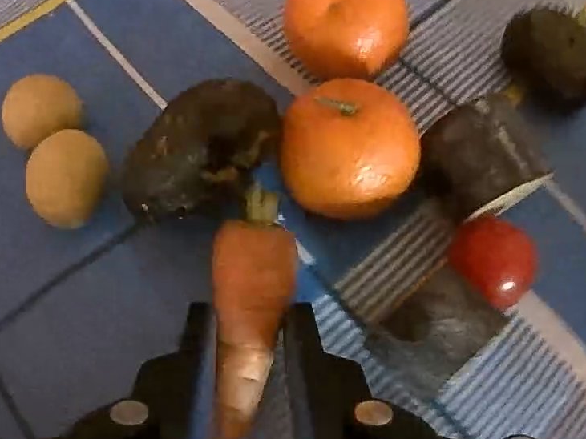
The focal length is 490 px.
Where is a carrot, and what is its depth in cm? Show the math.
Pixel: (252, 259)
Endpoints: (254, 187), (254, 412)
Span in the image = 412 - 187 = 225 px
Real span ≈ 5.8 cm
Depth = focal length × real span / span in the image = 490 × 5.8 / 225 = 12.6 cm
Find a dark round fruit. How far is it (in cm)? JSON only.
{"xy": [551, 50], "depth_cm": 14.3}
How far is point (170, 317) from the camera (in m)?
0.133
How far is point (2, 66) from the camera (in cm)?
17.5
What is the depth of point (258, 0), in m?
0.183
